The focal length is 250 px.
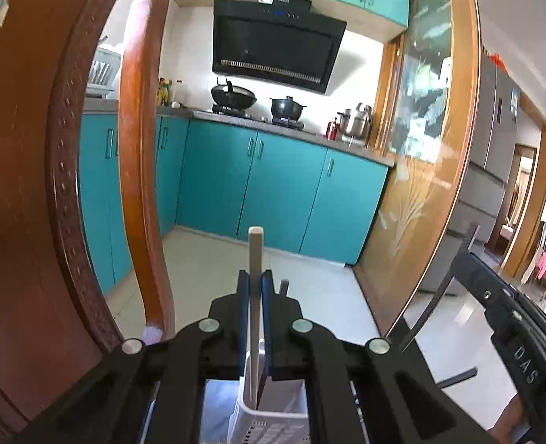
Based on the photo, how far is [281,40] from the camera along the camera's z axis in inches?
53.69

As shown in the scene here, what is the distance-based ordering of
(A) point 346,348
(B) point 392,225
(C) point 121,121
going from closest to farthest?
(A) point 346,348, (C) point 121,121, (B) point 392,225

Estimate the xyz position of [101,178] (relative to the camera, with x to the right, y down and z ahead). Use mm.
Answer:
(-553, -140, 655)

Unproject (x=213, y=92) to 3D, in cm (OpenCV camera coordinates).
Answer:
(-37.7, -84.2, 142.9)

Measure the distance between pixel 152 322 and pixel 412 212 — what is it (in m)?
1.233

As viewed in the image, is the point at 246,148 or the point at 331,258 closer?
the point at 246,148

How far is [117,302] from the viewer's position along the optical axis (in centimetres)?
86.2

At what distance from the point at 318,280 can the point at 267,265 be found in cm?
32.3

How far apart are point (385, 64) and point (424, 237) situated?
1465 millimetres

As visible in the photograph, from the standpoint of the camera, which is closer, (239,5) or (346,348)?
(346,348)

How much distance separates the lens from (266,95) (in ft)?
5.600

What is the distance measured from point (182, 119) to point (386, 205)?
129.7 centimetres

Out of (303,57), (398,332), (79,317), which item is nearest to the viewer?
(79,317)

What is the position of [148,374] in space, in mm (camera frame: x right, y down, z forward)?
(-39, 50, 62)

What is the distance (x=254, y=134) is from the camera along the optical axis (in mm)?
1354

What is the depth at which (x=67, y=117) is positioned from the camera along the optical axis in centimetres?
10.1

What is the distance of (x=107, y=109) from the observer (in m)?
0.570

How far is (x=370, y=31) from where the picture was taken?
1394 mm

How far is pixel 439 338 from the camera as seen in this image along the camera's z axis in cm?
110.1

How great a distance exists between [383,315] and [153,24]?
1.385 metres

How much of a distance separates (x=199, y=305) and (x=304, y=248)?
811 mm

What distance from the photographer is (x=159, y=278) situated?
0.872 feet

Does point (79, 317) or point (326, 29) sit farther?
point (326, 29)
